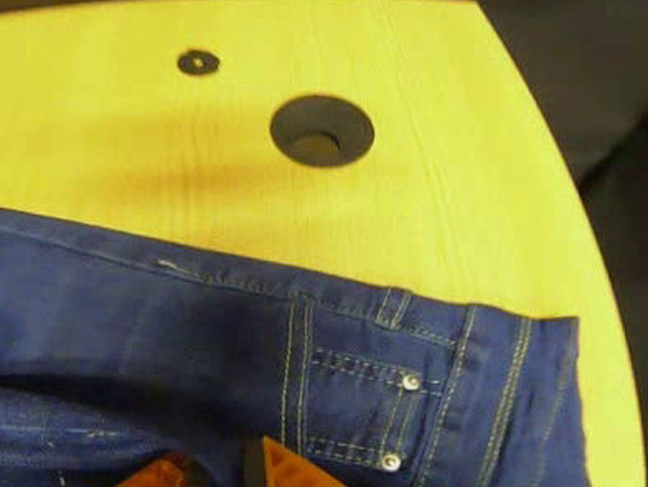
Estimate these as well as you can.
- Which is closer to the camera if you compare the spot at x=256, y=314 and the spot at x=342, y=159?
- the spot at x=256, y=314
- I'd like to know which is nearer the camera: the spot at x=432, y=410 or the spot at x=627, y=301.
- the spot at x=432, y=410
- Say how far the spot at x=586, y=469 is from the spot at x=256, y=314. Measure in cm. Roughly is fine.
- 16 centimetres
- How far away from the viewer does the spot at x=572, y=461 sit? Measure in cm. Roughly is fine.
- 18 centimetres
- what is distance of the spot at x=586, y=469 to the camera
Measure in cm. Roughly is fine.
- 18 centimetres
